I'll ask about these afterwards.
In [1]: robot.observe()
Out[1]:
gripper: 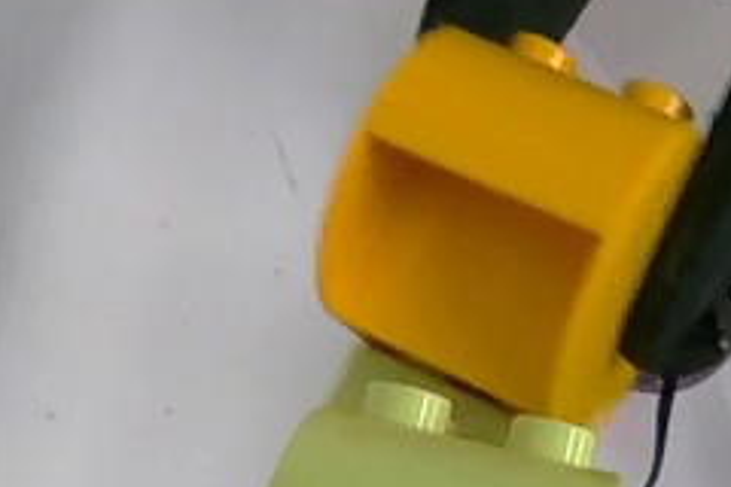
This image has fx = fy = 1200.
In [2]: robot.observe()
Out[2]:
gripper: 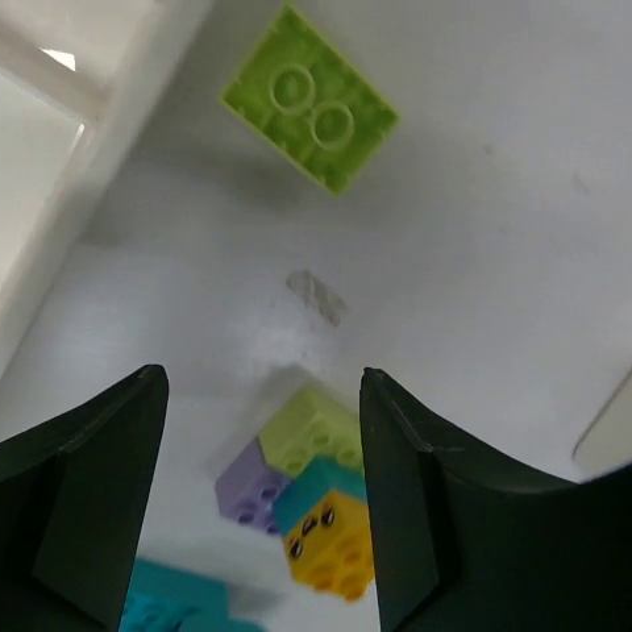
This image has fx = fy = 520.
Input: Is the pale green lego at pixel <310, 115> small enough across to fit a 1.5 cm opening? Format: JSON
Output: {"result": false}
